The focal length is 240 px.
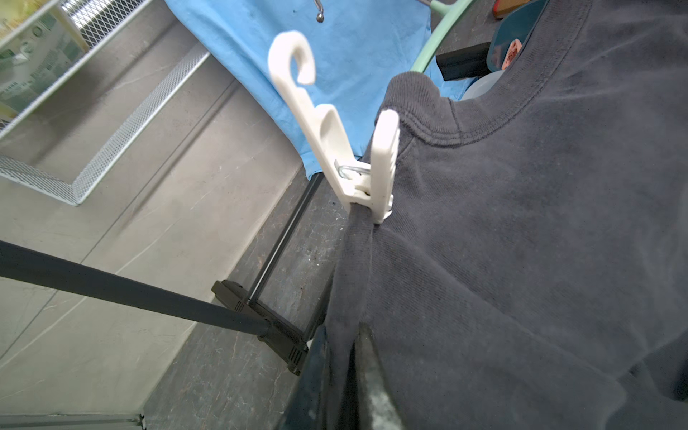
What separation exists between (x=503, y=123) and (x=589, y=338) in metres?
0.103

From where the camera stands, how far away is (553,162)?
0.123m

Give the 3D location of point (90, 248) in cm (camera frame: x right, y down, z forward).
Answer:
(-42.3, 6.8, 40.1)

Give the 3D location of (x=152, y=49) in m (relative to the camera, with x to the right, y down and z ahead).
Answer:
(-0.325, -0.247, 0.407)

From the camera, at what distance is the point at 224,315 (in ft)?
1.025

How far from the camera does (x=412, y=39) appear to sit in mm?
402

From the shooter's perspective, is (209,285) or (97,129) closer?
(97,129)

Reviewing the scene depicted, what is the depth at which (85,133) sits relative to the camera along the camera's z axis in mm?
370

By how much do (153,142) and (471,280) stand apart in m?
0.533

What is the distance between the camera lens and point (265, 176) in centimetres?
59.5

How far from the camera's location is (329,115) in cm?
8.0

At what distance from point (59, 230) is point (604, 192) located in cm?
62.2

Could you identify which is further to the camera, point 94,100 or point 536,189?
point 94,100

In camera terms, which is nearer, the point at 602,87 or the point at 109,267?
the point at 602,87

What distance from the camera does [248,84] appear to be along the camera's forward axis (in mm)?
398

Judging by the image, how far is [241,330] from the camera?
13.15 inches

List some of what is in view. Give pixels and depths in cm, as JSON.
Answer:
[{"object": "dark shirt", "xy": [521, 223], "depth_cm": 11.4}, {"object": "white clothespin", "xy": [383, 167], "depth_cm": 7.2}]

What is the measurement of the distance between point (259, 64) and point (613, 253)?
449 millimetres
